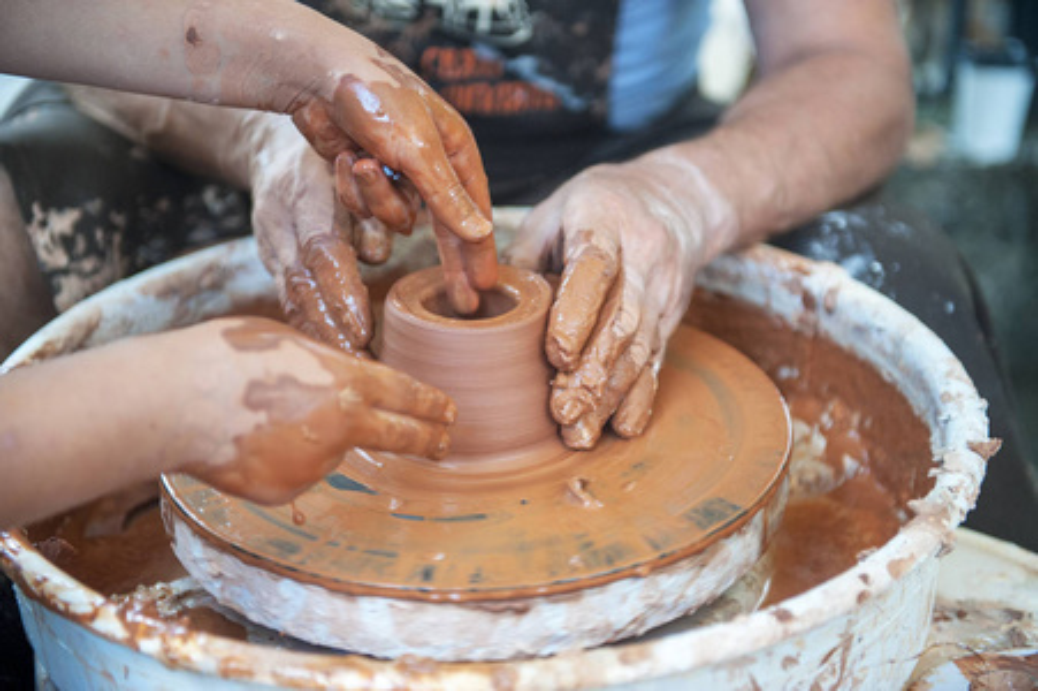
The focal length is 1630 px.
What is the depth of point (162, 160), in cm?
120.3
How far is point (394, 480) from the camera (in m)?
0.86
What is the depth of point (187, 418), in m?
0.73
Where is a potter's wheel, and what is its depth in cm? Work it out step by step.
Location: (514, 528)
Opposite edges: (210, 588), (781, 473)
Apparent span = √((781 − 210)² + (588 − 473)²) = 582 px
True span ≈ 29.4 cm
Distance = focal length × true span ÷ apparent span = 1630 × 29.4 ÷ 582 = 82.3 cm
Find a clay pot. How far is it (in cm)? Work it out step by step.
Location: (477, 358)
Opposite edges: (415, 272), (542, 445)
Apparent span = √((542 − 415)² + (445 − 272)²) = 215 px
True span ≈ 11.4 cm
Distance = focal length × true span ÷ apparent span = 1630 × 11.4 ÷ 215 = 86.4 cm
